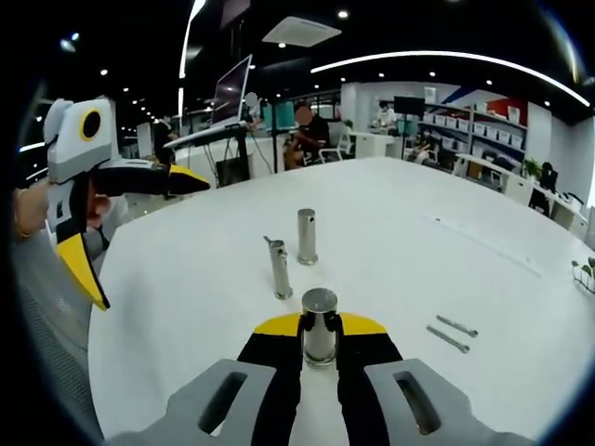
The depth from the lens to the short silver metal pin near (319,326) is 103 mm.
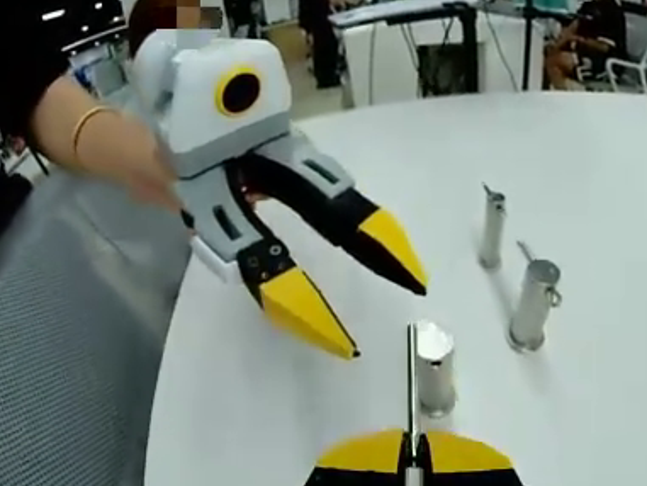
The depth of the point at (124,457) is 213 mm.
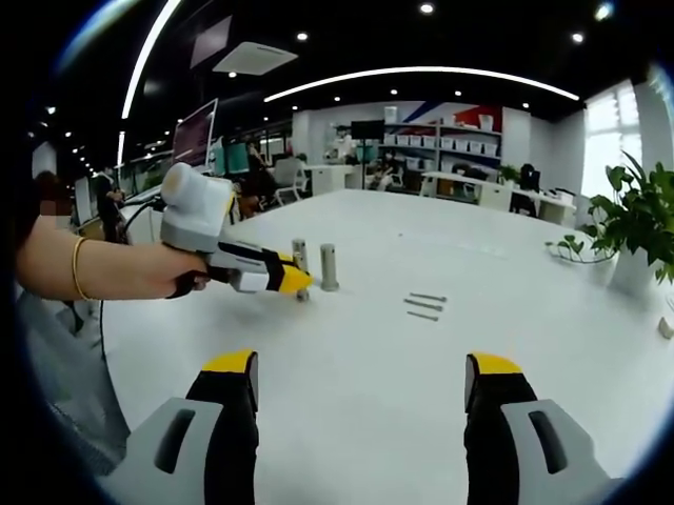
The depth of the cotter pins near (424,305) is 275 mm.
